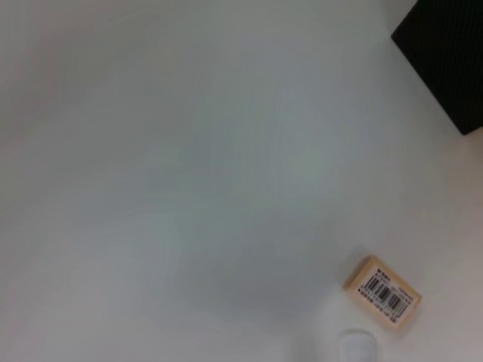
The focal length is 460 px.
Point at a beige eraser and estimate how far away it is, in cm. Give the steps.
Pixel: (374, 286)
Edges: (369, 310), (398, 276)
Apparent span = √((398 − 369)² + (310 − 276)²) = 45 px
Physical span ≈ 2.2 cm
Distance = focal length × physical span / apparent span = 460 × 2.2 / 45 = 22.5 cm
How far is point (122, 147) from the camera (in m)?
0.241
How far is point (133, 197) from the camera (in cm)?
23.7
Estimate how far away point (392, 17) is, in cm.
26.9
